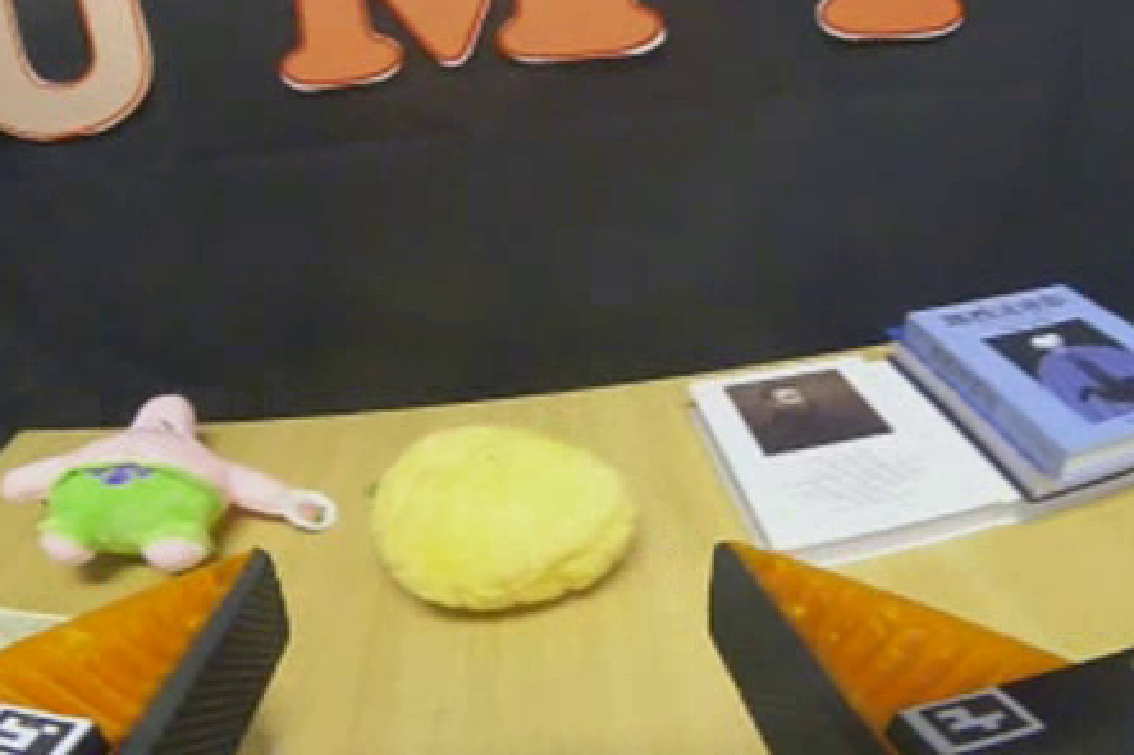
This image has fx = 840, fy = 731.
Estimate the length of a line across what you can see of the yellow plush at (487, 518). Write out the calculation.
Physical size ≈ 15.5 cm
Opposite edges: (372, 518), (633, 518)
Apparent size = 633 - 372 = 261 px
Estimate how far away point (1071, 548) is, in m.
0.429
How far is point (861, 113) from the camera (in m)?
0.707
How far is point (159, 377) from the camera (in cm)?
88.4
